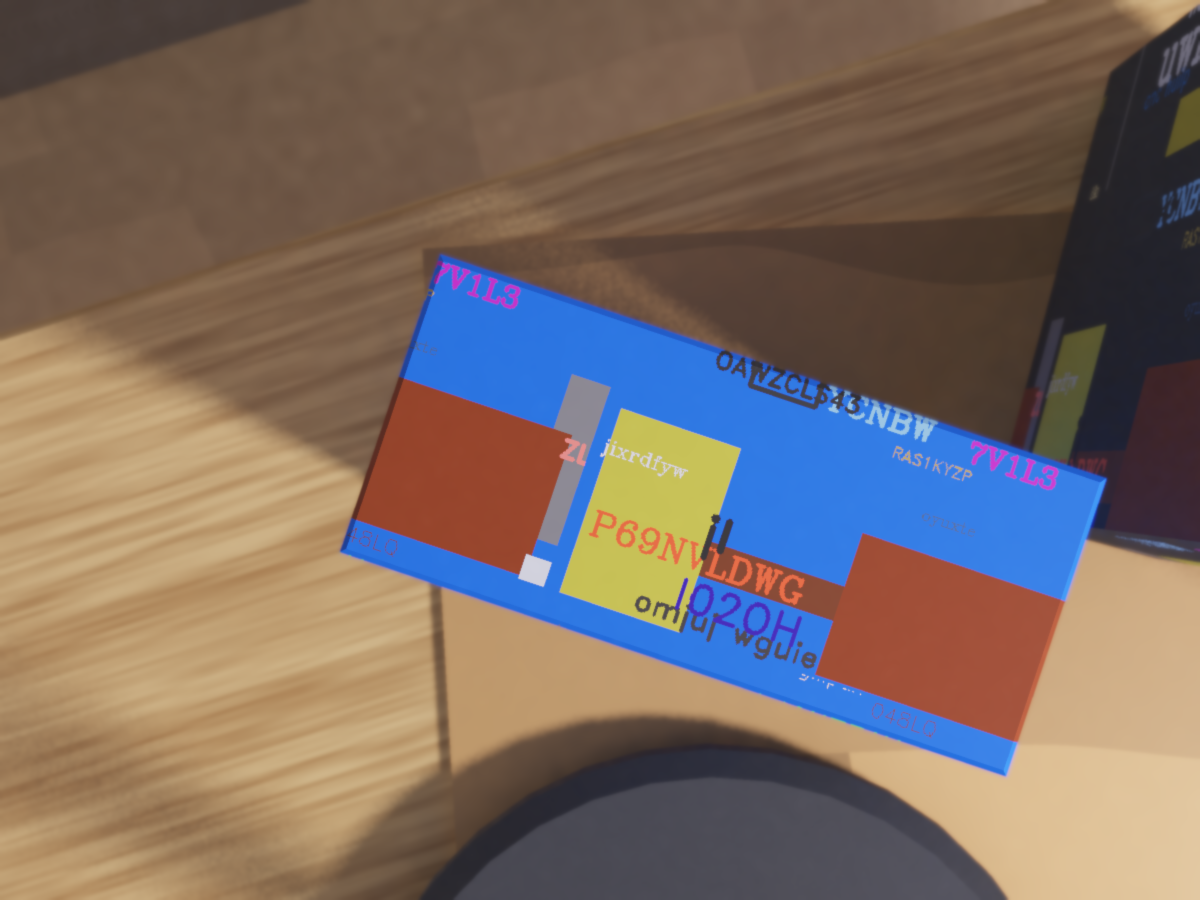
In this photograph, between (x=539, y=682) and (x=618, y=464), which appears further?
(x=539, y=682)

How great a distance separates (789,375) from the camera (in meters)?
0.242

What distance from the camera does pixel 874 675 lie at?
241 mm

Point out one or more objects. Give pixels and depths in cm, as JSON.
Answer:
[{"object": "box", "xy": [723, 515], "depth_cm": 24.1}]

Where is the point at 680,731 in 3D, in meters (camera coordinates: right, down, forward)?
(0.017, 0.060, 0.403)

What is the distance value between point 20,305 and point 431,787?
37.21 inches

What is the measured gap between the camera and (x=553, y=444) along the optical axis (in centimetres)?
24.1

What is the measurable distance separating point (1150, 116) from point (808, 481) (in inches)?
6.09

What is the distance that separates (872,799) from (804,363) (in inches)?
3.65

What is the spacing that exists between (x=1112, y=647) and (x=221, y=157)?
38.07 inches

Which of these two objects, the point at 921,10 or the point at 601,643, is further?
the point at 921,10

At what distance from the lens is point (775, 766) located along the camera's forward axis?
0.388 m

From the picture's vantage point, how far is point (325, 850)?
0.406 meters

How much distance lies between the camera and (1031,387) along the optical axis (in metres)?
0.397

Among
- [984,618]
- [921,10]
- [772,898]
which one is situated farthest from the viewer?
[921,10]

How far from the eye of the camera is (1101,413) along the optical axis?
33.4 centimetres

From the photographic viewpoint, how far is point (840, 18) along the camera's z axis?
126.7 cm

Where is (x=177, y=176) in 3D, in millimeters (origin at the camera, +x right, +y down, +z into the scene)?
(-284, -184, 1267)
